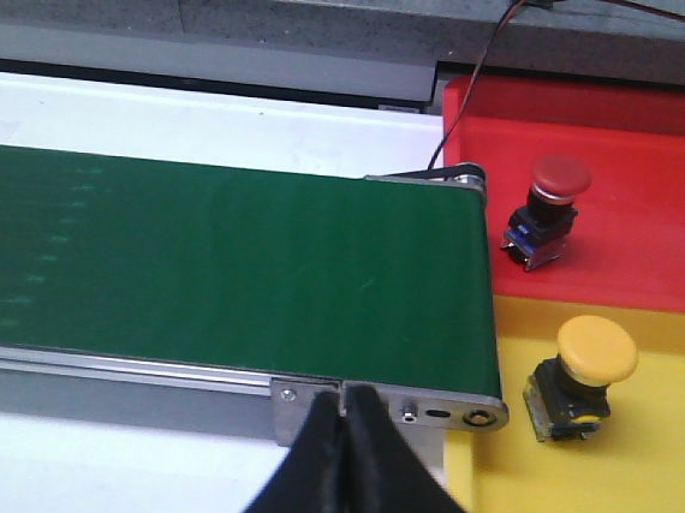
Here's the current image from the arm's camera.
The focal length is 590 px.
Suppose the image is cut in two down the middle and only the right piece is saved. Is the yellow button at (599,351) in the saved piece? Yes.
If the red button at (558,174) were nudged away from the picture's centre line, which way would it travel, right or left? Right.
